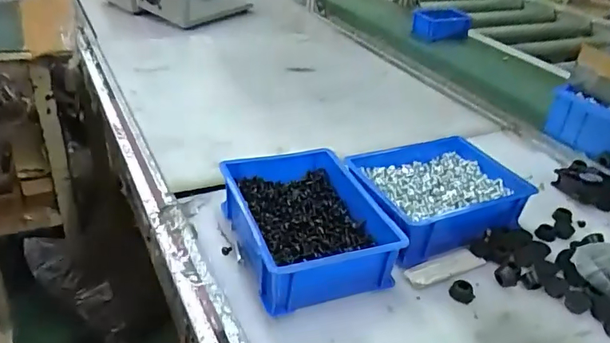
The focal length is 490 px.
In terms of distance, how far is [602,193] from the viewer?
0.663 metres

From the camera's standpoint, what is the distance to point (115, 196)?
1769mm

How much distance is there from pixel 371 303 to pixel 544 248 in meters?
0.226

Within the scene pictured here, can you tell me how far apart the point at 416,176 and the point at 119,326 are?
995 mm

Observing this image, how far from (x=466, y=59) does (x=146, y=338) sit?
3.592 ft

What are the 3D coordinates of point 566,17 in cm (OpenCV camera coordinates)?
(93.4, -54.9, 174.8)

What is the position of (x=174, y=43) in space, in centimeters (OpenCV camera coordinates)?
(-29.5, -28.9, 110.5)

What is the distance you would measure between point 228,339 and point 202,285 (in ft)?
0.232

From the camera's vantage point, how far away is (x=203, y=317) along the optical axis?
0.455 m

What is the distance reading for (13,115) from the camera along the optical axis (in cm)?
129.3

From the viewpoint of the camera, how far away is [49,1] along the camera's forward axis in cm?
122.0

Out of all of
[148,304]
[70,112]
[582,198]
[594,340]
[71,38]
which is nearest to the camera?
[594,340]

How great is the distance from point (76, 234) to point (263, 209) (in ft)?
2.994

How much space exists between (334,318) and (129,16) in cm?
102.0

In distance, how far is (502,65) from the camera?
47.61 inches

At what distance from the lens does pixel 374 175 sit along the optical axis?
23.96 inches

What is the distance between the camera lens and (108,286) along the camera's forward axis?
4.234ft

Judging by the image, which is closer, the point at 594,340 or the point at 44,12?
the point at 594,340

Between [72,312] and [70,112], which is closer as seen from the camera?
[72,312]

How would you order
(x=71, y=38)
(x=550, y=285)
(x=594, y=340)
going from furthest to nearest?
1. (x=71, y=38)
2. (x=550, y=285)
3. (x=594, y=340)

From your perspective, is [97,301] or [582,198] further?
[97,301]

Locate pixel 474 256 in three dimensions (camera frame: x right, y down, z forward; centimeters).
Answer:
(19.4, 9.7, 55.9)

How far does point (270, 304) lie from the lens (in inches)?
18.03
